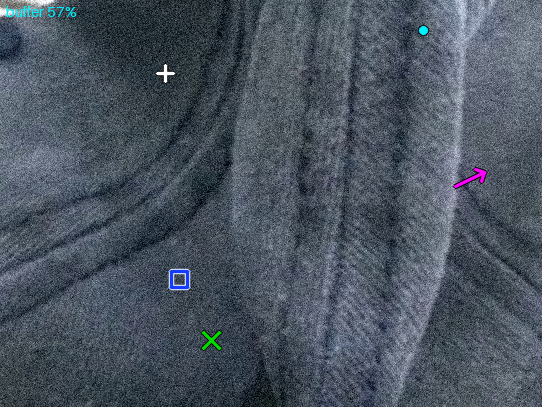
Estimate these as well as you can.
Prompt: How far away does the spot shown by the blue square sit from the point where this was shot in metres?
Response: roughly 0.107m

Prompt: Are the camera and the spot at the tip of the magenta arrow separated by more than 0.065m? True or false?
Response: true

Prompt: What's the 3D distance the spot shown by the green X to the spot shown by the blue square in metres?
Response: roughly 0.010m

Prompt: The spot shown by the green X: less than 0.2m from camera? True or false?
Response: true

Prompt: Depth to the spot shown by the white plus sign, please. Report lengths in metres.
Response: roughly 0.114m

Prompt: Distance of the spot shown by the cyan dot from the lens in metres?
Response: roughly 0.095m

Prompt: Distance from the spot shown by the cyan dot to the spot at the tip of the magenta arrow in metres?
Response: roughly 0.027m

